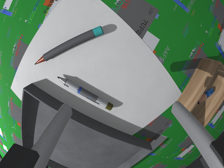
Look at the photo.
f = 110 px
The picture puts the marker near column 86, row 94 at a depth of 17.9 centimetres.
Along the camera's viewing axis, the battery near column 206, row 95 is 17.7 centimetres out.
The camera's distance to the surface at column 28, row 84 comes out to 18.7 centimetres.
In camera coordinates, the tray near column 199, row 87 has a depth of 15.1 centimetres.
As far as I can tell, the surface at column 63, row 22 is 15.0 centimetres from the camera.
Along the camera's viewing axis, the surface at column 3, row 28 is 14.2 centimetres out.
The 3D distance between the battery near column 206, row 95 and the tray near column 199, row 87 comes to 6.0 centimetres.
The picture puts the surface at column 177, row 67 at a depth of 17.5 centimetres.
